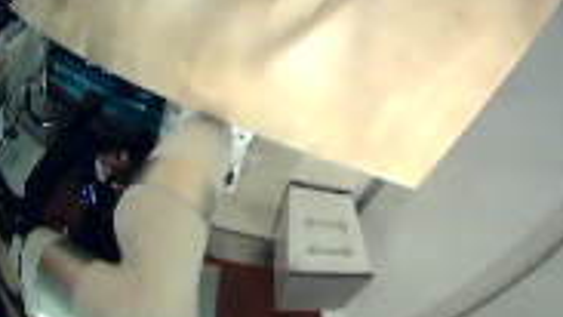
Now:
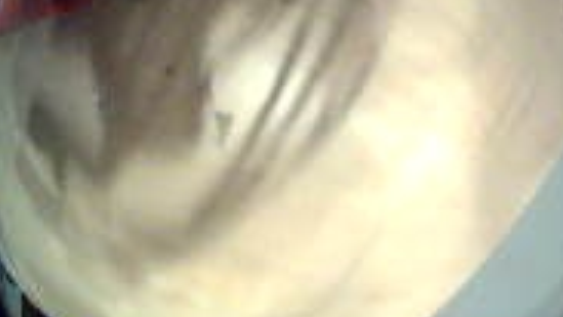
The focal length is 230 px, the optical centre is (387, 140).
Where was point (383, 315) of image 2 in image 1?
[460, 52]
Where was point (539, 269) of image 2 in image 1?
out of view
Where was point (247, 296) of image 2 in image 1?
out of view
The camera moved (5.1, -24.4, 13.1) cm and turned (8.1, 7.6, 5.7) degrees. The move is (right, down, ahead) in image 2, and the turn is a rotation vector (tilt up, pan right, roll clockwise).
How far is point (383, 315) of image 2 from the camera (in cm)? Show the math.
Same point in image 1: (460, 52)
Lens distortion: too large to triangulate
Depth: about 18.2 cm
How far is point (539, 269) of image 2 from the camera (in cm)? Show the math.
Same point in image 1: out of view, so can't triangulate
Depth: about 49.4 cm
